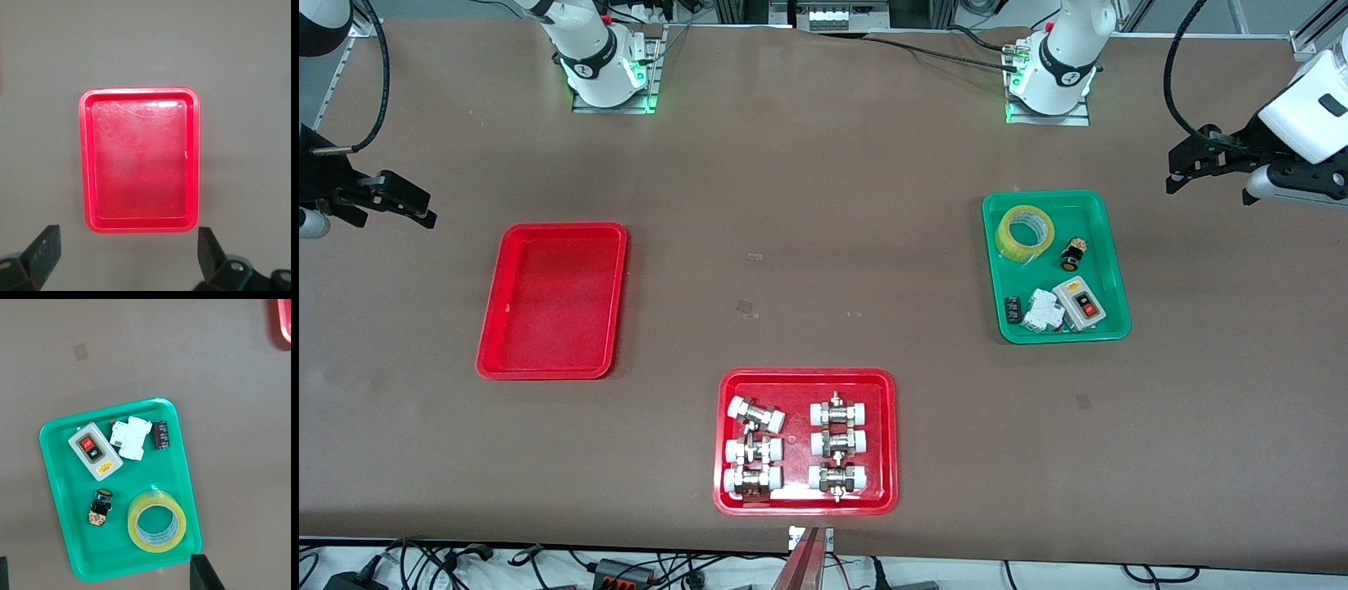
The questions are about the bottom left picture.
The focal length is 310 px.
(1) How far is the green tray at pixel column 62, row 488 from where the picture was taken? [centimetres] Roughly is fine. Say it as you would aloud.
Solution: Sixty centimetres.
(2) Tell me whether the green tray at pixel column 62, row 488 sits left of the fingers.
Solution: Yep.
